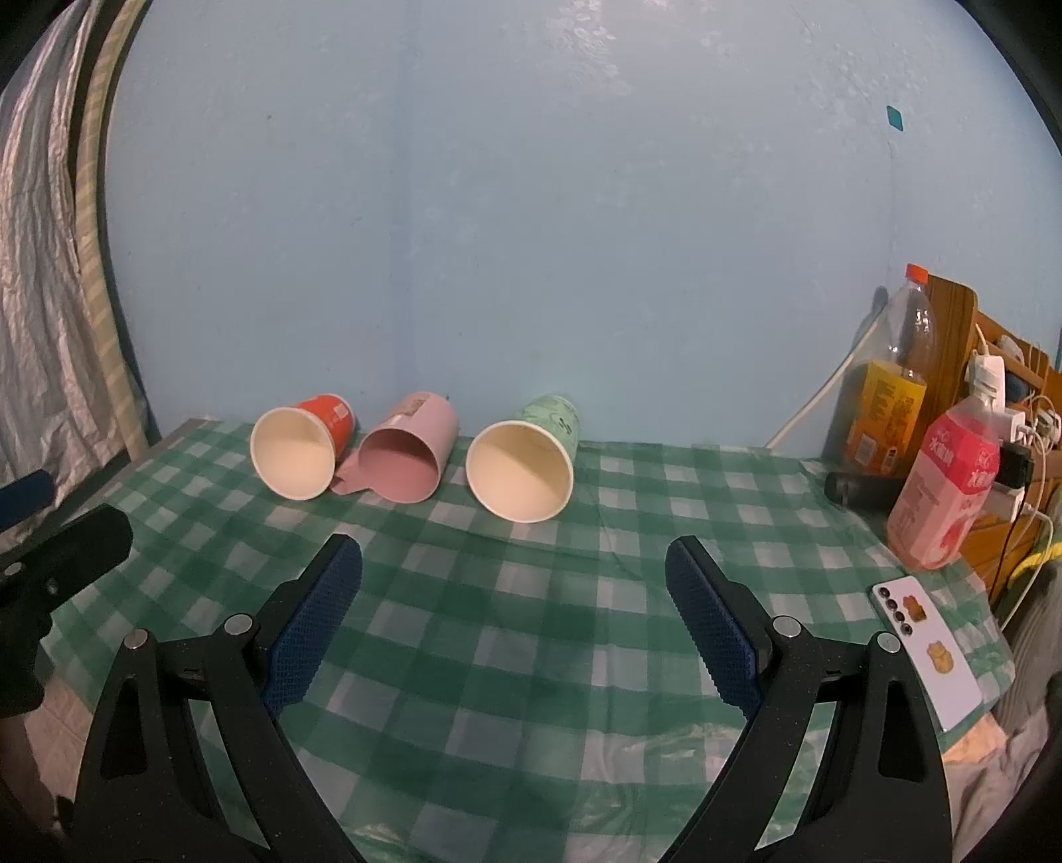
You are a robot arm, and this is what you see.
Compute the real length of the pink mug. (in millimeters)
~107mm.
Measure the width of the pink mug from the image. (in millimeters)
~73mm.
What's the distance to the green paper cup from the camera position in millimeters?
~368mm.
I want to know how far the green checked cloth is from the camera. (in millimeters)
~192mm.
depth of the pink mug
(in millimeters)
~363mm.
